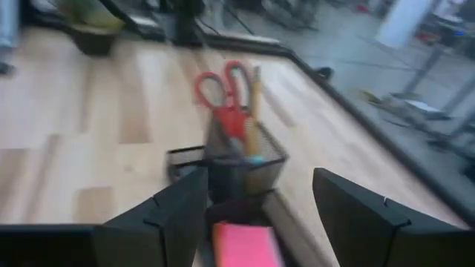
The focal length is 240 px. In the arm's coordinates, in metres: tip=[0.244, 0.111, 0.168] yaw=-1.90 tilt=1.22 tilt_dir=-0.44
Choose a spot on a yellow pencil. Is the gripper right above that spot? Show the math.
Yellow pencil: pixel (254, 111)
Going straight down, the gripper lands: below the picture
Offset right in the picture ≈ 0.036 m
Offset up in the picture ≈ 0.178 m
Picture right, in the arm's axes = (cos(yaw), sin(yaw)) = (cos(-1.90), sin(-1.90)) = (-0.323, -0.946)
Picture up, in the arm's axes = (-sin(yaw), cos(yaw)) = (0.946, -0.323)
Move = offset right × picture right + offset up × picture up = 0.036 × (-0.323, -0.946) + 0.178 × (0.946, -0.323) = (0.157, -0.092) m
Goal = tip + move = (0.244, 0.111) + (0.157, -0.092) = (0.401, 0.019) m
Distance to move = √(0.157² + (-0.092)²) = 0.182 m
Lined up (within 0.02 m)? 0.182 ≥ 0.02, so no
